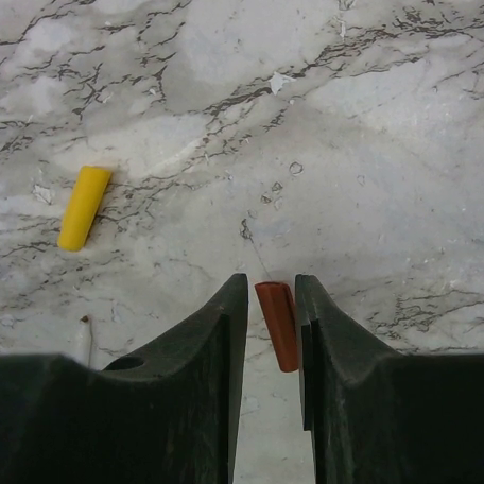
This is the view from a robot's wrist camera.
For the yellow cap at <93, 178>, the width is 1.3 cm.
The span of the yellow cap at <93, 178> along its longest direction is 4.0 cm.
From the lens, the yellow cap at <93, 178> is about 18.4 cm away.
